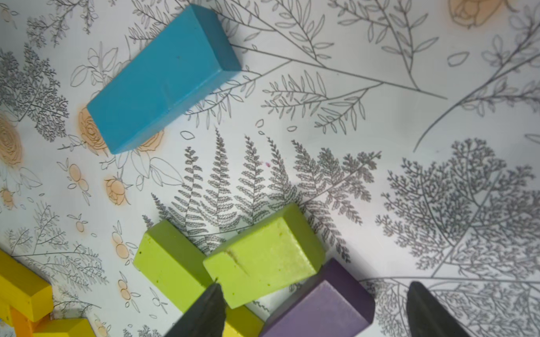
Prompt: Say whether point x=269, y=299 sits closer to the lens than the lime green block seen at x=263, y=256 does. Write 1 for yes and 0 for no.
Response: 0

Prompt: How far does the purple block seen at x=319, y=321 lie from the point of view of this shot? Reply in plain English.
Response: About 13.0 cm.

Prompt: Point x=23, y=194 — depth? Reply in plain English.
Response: Depth: 25.2 cm.

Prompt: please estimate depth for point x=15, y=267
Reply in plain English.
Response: Point x=15, y=267 sits about 28.6 cm away.

